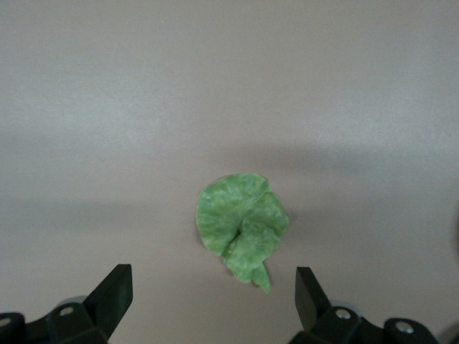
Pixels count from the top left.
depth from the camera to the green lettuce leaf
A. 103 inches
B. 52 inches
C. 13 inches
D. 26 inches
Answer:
C. 13 inches
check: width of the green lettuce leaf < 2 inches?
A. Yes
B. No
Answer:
B. No
